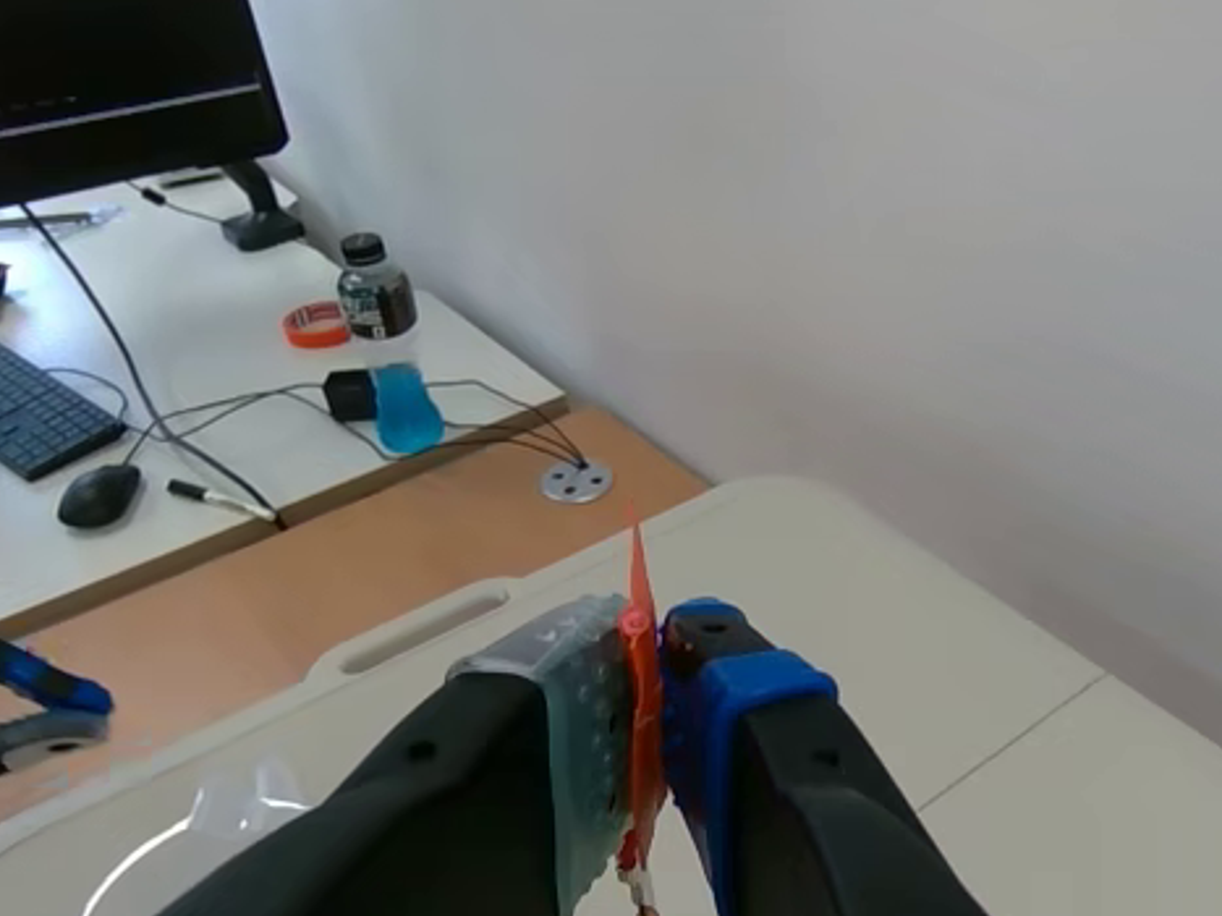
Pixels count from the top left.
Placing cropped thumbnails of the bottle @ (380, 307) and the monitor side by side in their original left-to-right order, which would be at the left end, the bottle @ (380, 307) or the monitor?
the monitor
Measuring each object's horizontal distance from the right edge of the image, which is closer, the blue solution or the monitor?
the blue solution
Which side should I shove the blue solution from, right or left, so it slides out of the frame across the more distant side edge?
left
